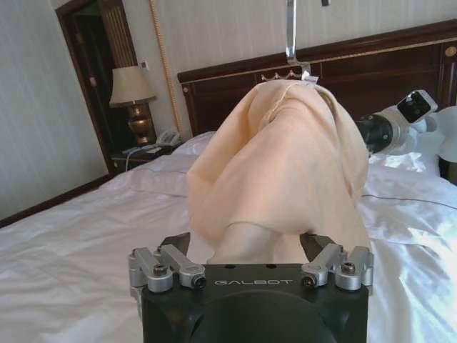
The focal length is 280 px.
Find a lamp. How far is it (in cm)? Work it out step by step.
Location: (132, 93)
Edge pixels: (130, 128), (135, 66)
Span in pixels = sqrt((135 - 130)**2 + (128 - 66)**2) = 62 px
Physical span ~ 56.7 cm
Distance = focal length * physical span / span in pixels = 280 * 56.7 / 62 = 256.1 cm
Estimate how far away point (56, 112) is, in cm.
328.9
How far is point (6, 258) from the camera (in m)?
1.086
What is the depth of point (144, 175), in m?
1.665
